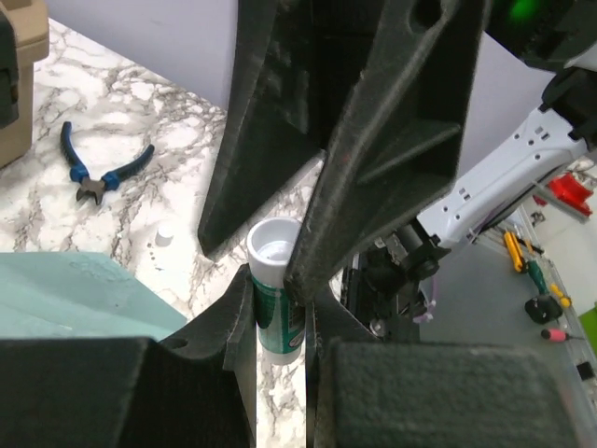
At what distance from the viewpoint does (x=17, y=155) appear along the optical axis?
44.0 cm

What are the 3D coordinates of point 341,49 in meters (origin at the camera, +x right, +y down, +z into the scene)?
(0.015, -0.067, 0.135)

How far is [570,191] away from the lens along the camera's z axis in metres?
1.264

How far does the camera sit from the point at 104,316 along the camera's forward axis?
0.380 m

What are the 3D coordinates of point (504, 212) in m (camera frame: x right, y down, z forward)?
(0.435, -0.035, 0.779)

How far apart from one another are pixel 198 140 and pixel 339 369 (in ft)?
2.118

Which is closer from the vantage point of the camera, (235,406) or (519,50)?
(235,406)

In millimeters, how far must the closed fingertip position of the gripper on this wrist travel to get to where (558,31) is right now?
194

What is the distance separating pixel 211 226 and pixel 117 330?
1.067 ft

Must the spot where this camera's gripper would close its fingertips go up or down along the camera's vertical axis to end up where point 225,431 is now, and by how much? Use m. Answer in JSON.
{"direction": "down", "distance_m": 0.019}

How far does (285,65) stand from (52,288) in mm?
374

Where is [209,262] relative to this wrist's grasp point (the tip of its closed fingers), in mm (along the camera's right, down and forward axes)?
(-116, 26, 336)

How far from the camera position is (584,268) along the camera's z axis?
7.806 ft

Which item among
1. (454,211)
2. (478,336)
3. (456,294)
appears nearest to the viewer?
(454,211)

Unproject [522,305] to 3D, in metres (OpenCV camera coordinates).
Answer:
(0.466, 0.162, 0.763)

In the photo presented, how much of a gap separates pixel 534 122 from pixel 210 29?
0.553 m

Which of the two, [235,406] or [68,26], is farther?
[68,26]

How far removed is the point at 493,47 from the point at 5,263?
0.753m

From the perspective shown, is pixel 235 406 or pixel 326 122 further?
pixel 326 122

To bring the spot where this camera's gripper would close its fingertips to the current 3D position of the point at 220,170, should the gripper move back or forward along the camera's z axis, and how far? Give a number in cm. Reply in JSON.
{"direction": "back", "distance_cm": 3.3}

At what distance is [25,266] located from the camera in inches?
14.73

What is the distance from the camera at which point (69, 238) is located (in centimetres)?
41.9

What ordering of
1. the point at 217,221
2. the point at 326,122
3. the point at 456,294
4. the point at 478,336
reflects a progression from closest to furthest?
the point at 217,221 → the point at 326,122 → the point at 478,336 → the point at 456,294

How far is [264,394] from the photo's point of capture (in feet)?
1.342

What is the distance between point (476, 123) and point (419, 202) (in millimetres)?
667

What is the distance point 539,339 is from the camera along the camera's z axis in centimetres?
71.3

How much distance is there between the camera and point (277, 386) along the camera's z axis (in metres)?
0.421
